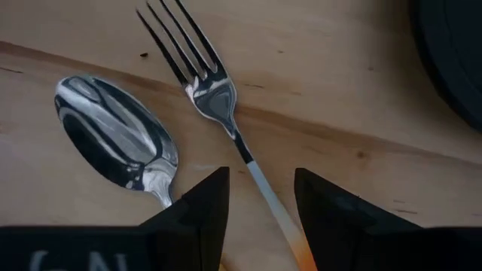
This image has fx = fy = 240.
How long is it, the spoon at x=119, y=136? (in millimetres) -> 64 mm
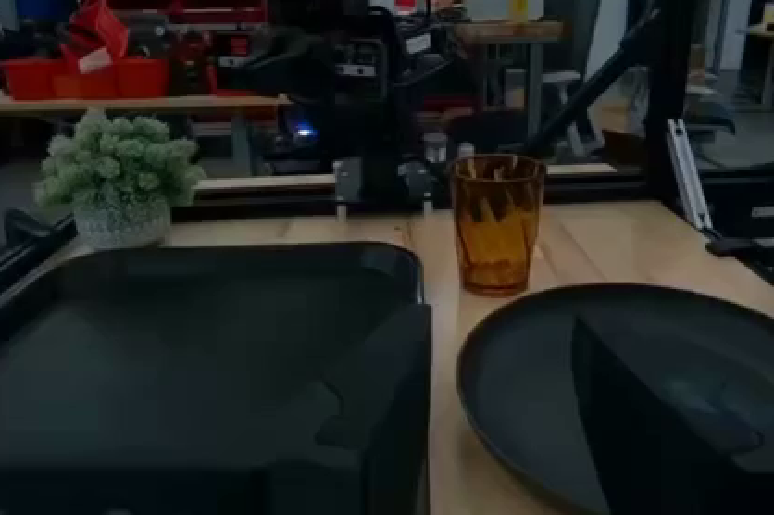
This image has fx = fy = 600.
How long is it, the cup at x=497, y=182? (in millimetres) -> 128 mm
